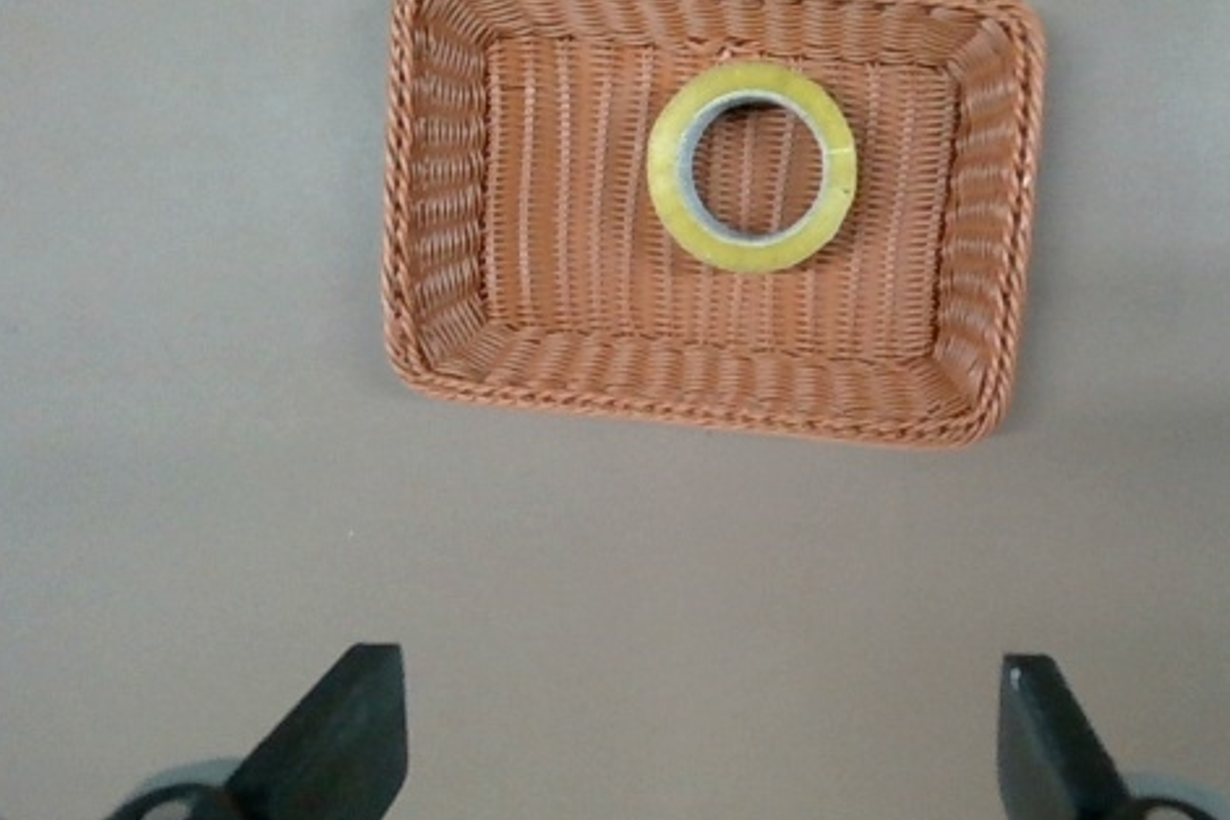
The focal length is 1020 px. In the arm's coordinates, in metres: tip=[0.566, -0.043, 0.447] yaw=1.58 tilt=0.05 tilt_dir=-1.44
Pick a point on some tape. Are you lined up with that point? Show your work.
Tape: pixel (727, 87)
Where the gripper would land: (787, 362)
Offset right in the image ≈ -0.028 m
Offset up in the image ≈ 0.155 m
Image right, in the arm's axes = (cos(yaw), sin(yaw)) = (cos(1.58), sin(1.58)) = (-0.009, 1.000)
Image up, in the arm's axes = (-sin(yaw), cos(yaw)) = (-1.000, -0.009)
Move = offset right × image right + offset up × image up = -0.028 × (-0.009, 1.000) + 0.155 × (-1.000, -0.009) = (-0.155, -0.029) m
Goal = tip + move = (0.566, -0.043) + (-0.155, -0.029) = (0.411, -0.072) m
Length of the move = √((-0.155)² + (-0.029)²) = 0.158 m
Lined up (within 0.02 m)? 0.158 ≥ 0.02, so no
